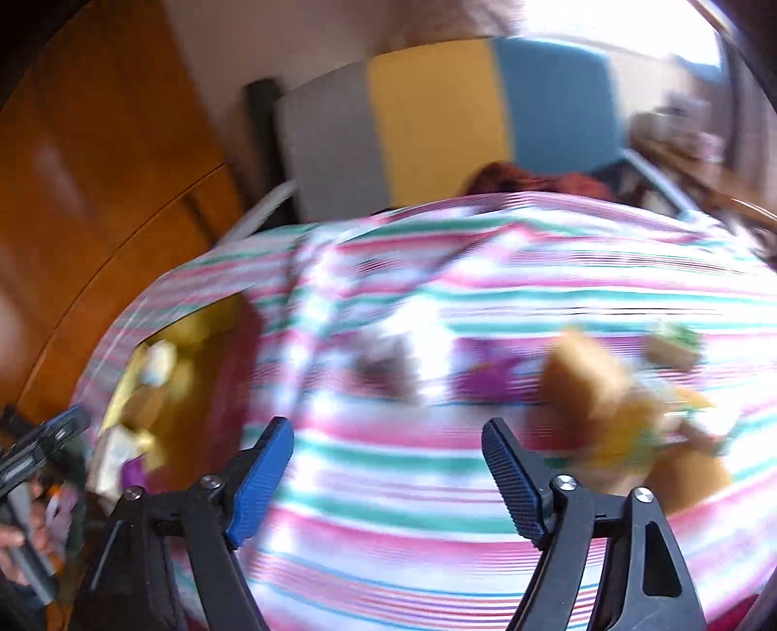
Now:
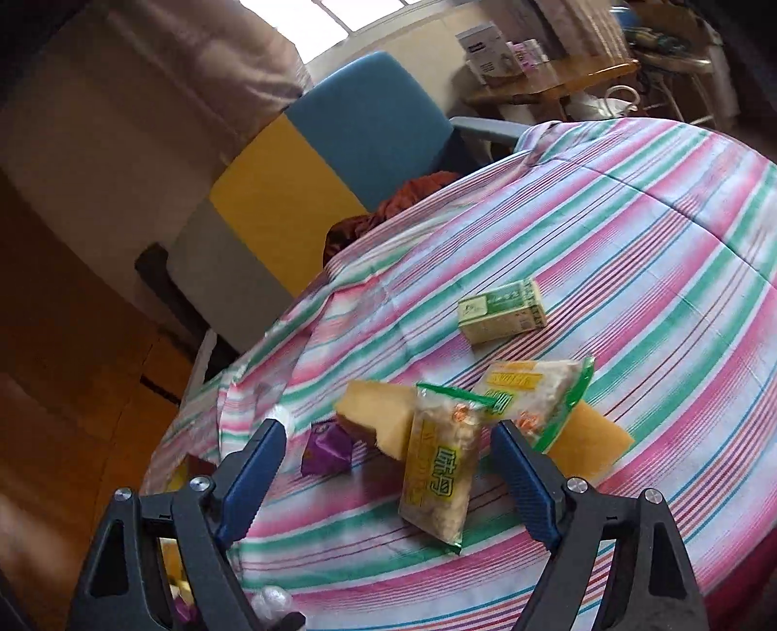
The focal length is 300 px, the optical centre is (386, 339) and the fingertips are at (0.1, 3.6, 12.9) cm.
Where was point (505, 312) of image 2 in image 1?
[683, 347]
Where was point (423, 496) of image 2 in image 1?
[609, 464]
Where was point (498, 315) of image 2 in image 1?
[678, 346]
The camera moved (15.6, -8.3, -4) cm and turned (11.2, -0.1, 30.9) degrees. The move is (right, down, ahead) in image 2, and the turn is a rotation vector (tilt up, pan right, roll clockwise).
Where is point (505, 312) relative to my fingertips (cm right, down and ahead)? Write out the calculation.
Same point in image 1: (683, 347)
Lens distortion: too large to triangulate
Depth ≈ 21.7 cm
Right of the camera ≈ 9.2 cm
Down from the camera ≈ -2.1 cm
Offset = (right, down, depth) − fingertips = (9.2, -2.1, 21.7) − (0.1, 3.6, 12.9) = (9.1, -5.7, 8.8) cm
Between the fingers? no
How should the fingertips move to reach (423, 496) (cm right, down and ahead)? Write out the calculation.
Same point in image 1: (609, 464)
Lens distortion: too large to triangulate
Depth ≈ 17.2 cm
Right of the camera ≈ 2.4 cm
Down from the camera ≈ 10.0 cm
Offset = (right, down, depth) − fingertips = (2.4, 10.0, 17.2) − (0.1, 3.6, 12.9) = (2.3, 6.4, 4.3) cm
Between the fingers? no
